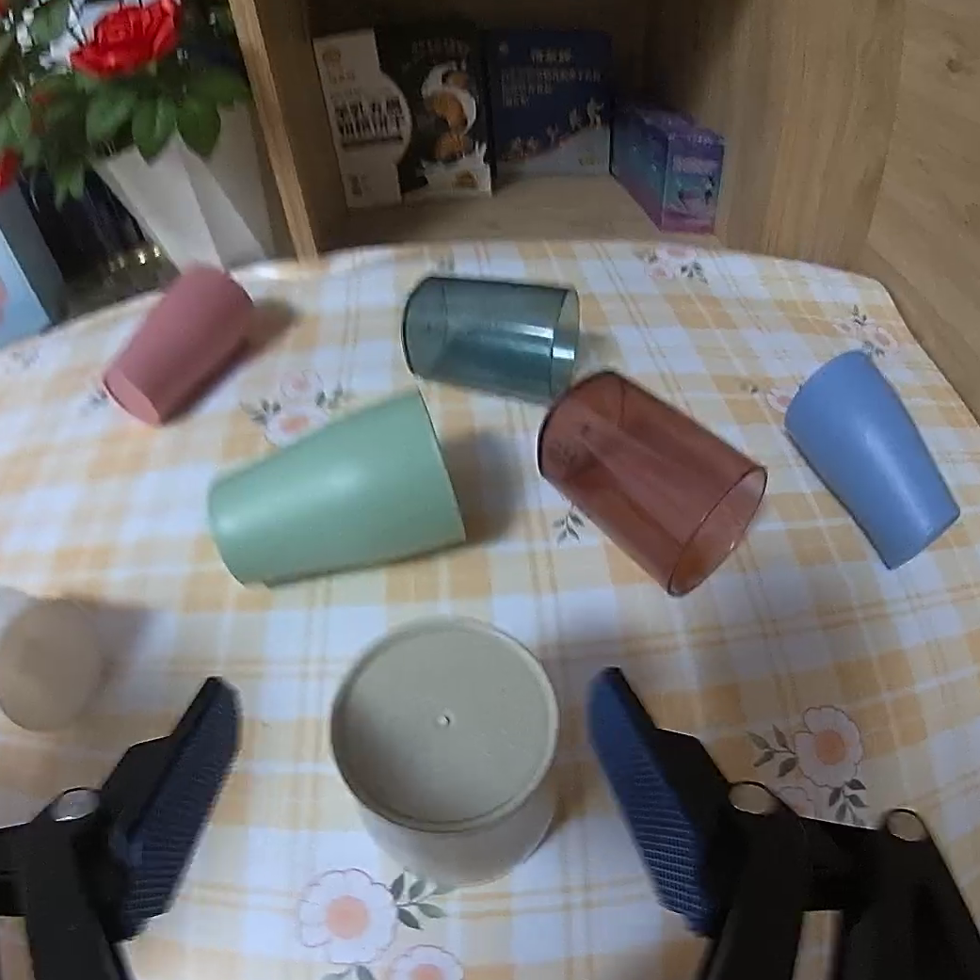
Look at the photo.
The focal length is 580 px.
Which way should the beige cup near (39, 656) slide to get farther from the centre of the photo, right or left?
left
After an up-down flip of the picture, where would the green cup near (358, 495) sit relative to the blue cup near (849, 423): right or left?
left
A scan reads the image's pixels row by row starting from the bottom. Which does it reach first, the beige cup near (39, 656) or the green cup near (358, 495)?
the beige cup
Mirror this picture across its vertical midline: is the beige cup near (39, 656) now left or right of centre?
right
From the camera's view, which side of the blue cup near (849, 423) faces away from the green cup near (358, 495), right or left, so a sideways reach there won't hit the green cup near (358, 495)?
right
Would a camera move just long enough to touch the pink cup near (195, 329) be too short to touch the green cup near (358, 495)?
no
